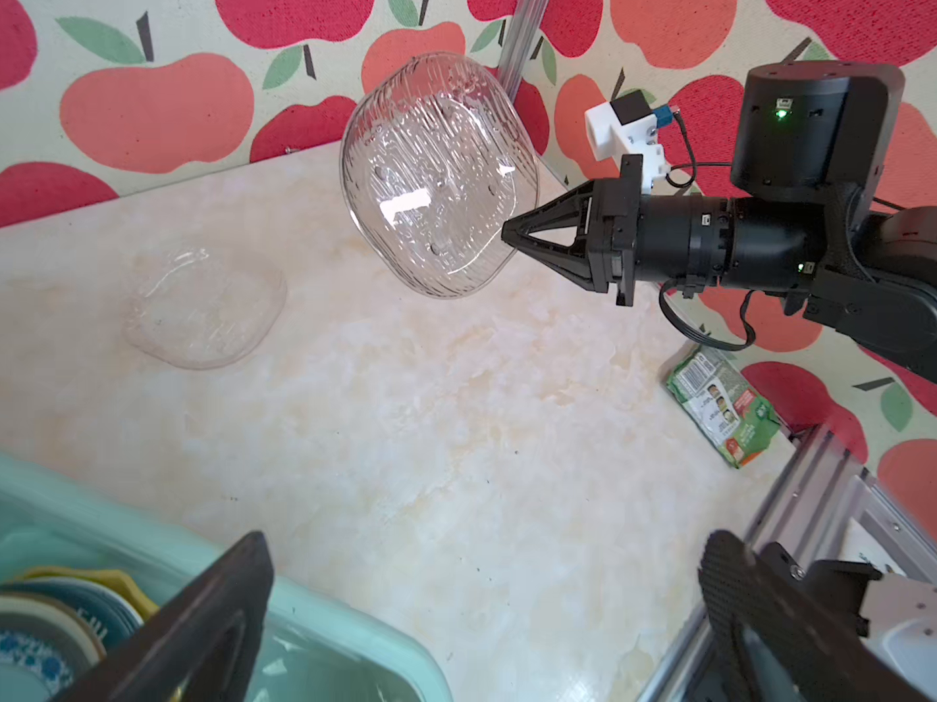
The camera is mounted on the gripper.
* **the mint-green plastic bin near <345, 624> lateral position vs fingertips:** left 6.9 centimetres
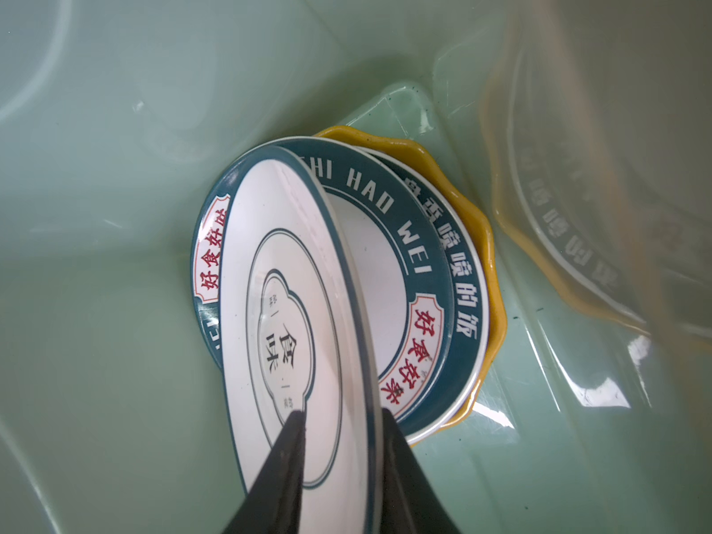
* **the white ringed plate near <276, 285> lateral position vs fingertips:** left 2.8 centimetres
